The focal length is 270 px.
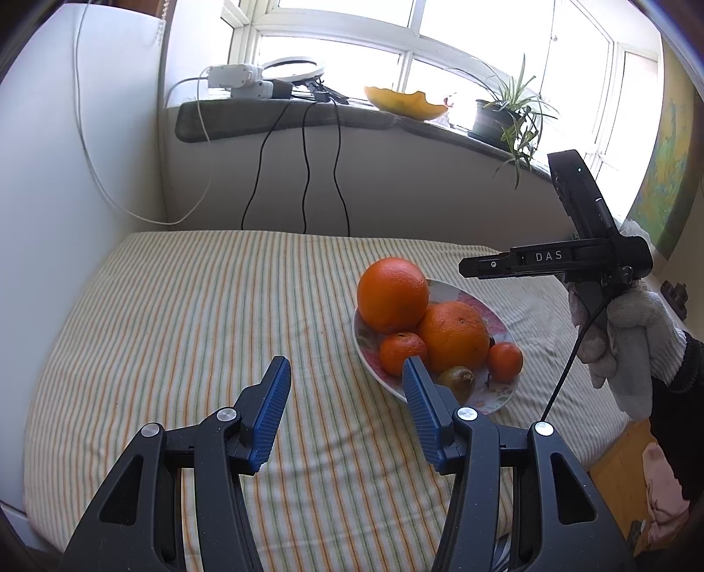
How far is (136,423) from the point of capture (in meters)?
0.15

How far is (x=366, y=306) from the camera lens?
225mm

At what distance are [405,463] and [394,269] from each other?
0.521ft

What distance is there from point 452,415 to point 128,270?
384mm

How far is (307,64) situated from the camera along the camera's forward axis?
67.1 centimetres

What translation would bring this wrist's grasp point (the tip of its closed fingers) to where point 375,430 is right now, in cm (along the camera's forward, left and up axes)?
(6.2, -2.2, -7.5)

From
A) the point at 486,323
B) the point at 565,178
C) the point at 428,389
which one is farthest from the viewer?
the point at 486,323

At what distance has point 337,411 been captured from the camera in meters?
0.20

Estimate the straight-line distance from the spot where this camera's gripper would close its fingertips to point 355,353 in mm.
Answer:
125

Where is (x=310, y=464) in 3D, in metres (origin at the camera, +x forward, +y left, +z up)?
(0.163, 0.026, -0.124)

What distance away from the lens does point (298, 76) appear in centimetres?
58.5

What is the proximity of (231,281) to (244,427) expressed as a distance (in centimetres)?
25.2

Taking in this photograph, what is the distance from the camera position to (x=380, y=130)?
44.2cm

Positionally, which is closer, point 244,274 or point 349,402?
point 349,402

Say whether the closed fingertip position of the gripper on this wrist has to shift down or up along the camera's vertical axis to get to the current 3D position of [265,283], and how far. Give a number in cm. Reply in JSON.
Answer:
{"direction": "up", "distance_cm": 4.4}

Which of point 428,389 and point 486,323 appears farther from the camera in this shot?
point 486,323

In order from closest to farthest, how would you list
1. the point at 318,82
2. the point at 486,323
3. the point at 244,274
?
the point at 486,323 → the point at 244,274 → the point at 318,82

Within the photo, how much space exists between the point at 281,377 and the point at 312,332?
0.16m

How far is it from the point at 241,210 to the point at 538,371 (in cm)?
56.3

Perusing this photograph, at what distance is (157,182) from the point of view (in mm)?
413

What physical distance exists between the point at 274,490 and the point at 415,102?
1.940 ft

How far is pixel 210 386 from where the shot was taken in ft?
0.64

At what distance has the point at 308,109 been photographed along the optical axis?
0.40m

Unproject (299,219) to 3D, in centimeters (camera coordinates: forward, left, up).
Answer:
(52.6, 9.5, 14.4)

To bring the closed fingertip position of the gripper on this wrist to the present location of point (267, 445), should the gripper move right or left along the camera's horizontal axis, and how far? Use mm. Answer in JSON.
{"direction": "left", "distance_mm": 26}

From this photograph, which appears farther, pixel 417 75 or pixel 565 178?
pixel 417 75

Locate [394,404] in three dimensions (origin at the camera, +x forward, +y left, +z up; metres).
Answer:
(0.212, -0.040, -0.096)
